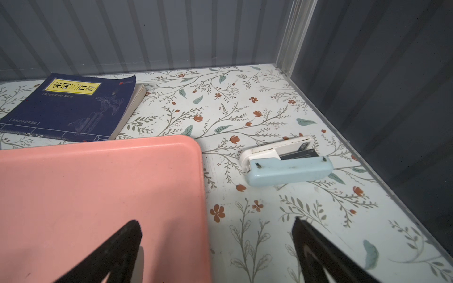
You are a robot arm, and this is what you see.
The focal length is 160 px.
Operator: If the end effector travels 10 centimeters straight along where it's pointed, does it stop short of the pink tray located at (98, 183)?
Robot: no
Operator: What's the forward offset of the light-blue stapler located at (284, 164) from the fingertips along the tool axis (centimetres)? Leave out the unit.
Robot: 8.9
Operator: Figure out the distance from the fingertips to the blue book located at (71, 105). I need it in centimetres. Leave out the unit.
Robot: 31.3
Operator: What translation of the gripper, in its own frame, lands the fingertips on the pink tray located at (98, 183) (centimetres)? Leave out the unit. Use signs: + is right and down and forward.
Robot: (-14.4, 3.9, 8.2)
